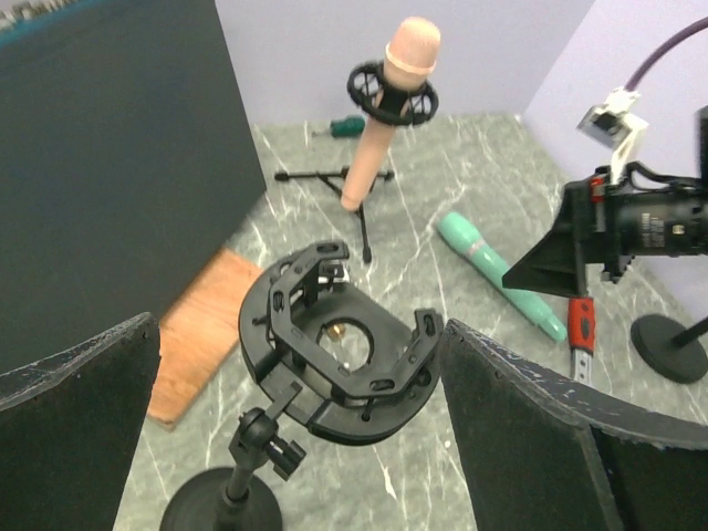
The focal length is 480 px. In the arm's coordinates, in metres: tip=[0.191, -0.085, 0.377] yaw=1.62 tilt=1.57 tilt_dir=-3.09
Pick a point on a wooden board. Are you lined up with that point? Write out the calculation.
Wooden board: pixel (200, 320)
Where the gripper would land if it went straight down: (257, 430)
Gap right in the picture ≈ -0.048 m
Gap up in the picture ≈ 0.216 m
Picture right, in the arm's axes = (cos(yaw), sin(yaw)) = (cos(1.62), sin(1.62)) = (-0.049, 0.999)
Picture up, in the arm's axes = (-sin(yaw), cos(yaw)) = (-0.999, -0.049)
Move = gap right * picture right + gap up * picture up = -0.048 * (-0.049, 0.999) + 0.216 * (-0.999, -0.049) = (-0.213, -0.059) m
Goal = tip + move = (0.191, -0.085) + (-0.213, -0.059) = (-0.022, -0.144) m
Length of the move = sqrt((-0.213)^2 + (-0.059)^2) = 0.221 m
Lined up (within 0.02 m)? 0.221 >= 0.02, so no
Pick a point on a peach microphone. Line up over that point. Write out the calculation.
Peach microphone: pixel (412, 49)
Where the gripper would land if it went straight down: (257, 430)
Gap right in the picture ≈ 0.106 m
Gap up in the picture ≈ 0.349 m
Picture right, in the arm's axes = (cos(yaw), sin(yaw)) = (cos(1.62), sin(1.62)) = (-0.049, 0.999)
Picture up, in the arm's axes = (-sin(yaw), cos(yaw)) = (-0.999, -0.049)
Move = gap right * picture right + gap up * picture up = 0.106 * (-0.049, 0.999) + 0.349 * (-0.999, -0.049) = (-0.354, 0.089) m
Goal = tip + move = (0.191, -0.085) + (-0.354, 0.089) = (-0.163, 0.004) m
Length of the move = sqrt((-0.354)^2 + 0.089^2) = 0.365 m
Already lined up (within 0.02 m)? 0.365 >= 0.02, so no
